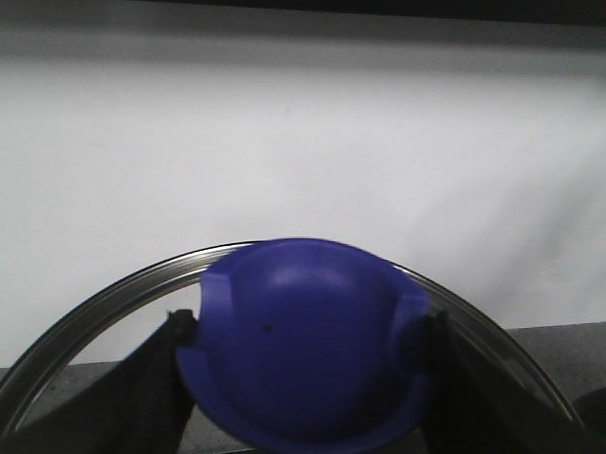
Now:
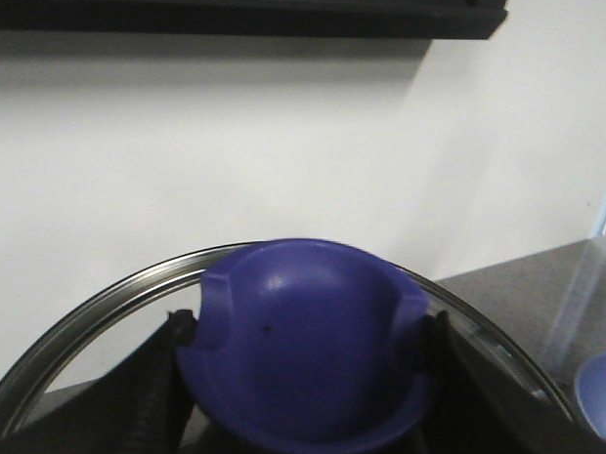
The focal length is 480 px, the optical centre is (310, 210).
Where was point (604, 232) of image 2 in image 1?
out of view
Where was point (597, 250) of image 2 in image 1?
out of view
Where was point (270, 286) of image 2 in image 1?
moved
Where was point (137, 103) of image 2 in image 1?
[437, 95]
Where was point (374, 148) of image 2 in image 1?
out of view
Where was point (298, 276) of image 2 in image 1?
moved
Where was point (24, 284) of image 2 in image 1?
hidden
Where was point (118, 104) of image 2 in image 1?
[421, 95]
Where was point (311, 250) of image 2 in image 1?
moved
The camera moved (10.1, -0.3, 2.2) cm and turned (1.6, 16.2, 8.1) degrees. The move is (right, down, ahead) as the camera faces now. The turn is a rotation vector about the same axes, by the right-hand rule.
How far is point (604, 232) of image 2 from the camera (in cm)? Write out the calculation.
Match in image 1: out of view, so can't triangulate
Depth by eye ≈ 75.9 cm
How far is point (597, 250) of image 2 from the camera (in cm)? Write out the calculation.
Match in image 1: out of view, so can't triangulate
Depth by eye ≈ 70.4 cm
